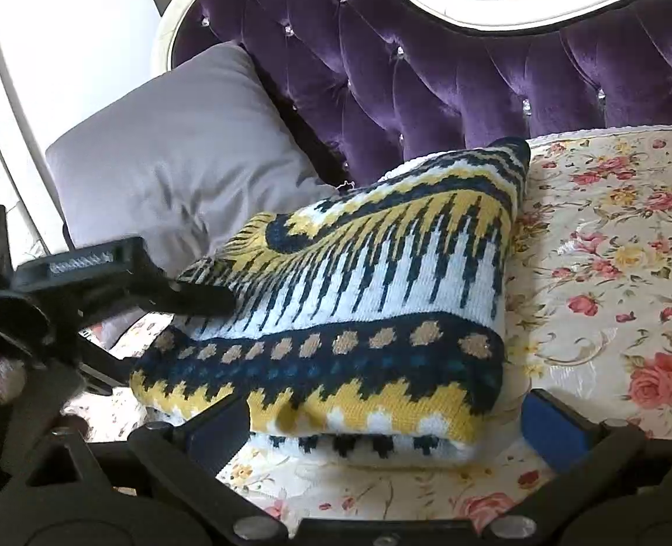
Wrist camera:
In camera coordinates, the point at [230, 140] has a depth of 51.1 cm.
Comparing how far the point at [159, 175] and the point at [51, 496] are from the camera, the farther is the point at [159, 175].
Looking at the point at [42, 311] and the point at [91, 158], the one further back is the point at [91, 158].
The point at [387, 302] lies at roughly 16.6 cm from the camera.
